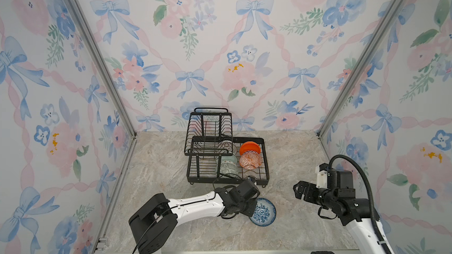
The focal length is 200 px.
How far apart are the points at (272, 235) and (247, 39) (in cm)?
85.7
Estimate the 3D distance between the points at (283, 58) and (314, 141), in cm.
54.5
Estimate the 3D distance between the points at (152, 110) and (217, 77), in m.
0.422
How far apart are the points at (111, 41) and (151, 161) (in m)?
0.590
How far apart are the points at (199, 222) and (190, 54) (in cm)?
76.5
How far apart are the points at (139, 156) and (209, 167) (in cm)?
40.9
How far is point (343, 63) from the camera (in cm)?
93.2
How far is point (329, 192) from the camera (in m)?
0.629
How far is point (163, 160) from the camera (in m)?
1.102
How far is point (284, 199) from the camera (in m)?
0.953
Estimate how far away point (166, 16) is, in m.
0.789
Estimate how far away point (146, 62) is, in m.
0.922
